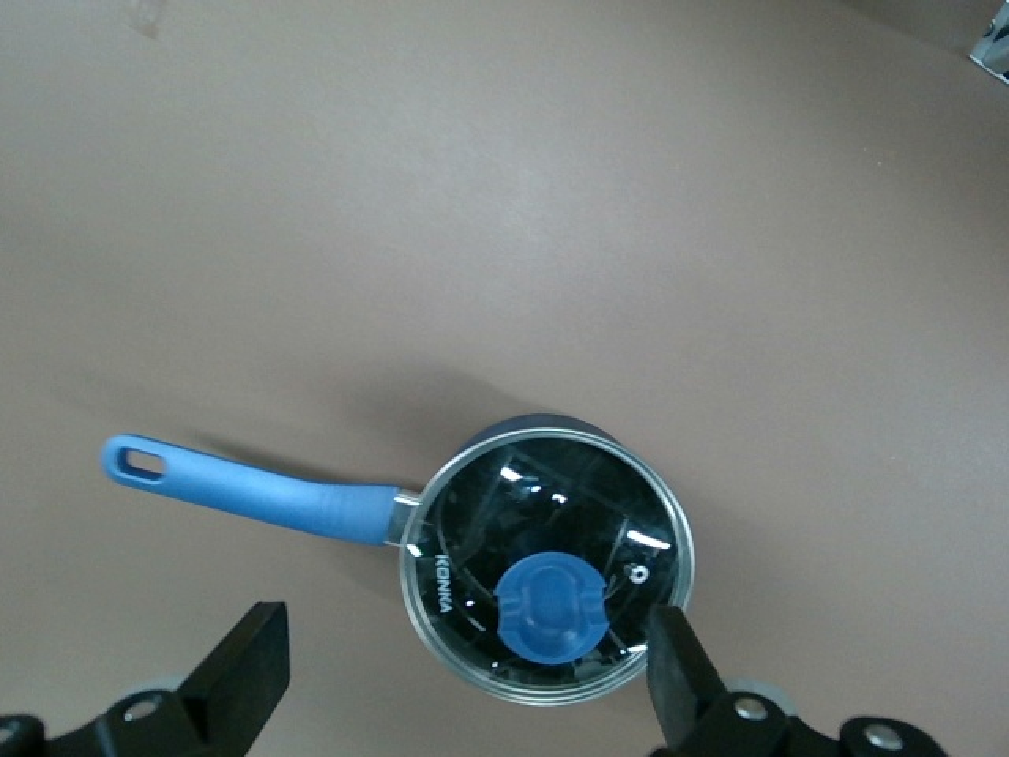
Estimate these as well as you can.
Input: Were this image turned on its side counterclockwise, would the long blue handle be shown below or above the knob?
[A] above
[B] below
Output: [B]
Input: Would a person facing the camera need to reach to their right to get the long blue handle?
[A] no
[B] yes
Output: [B]
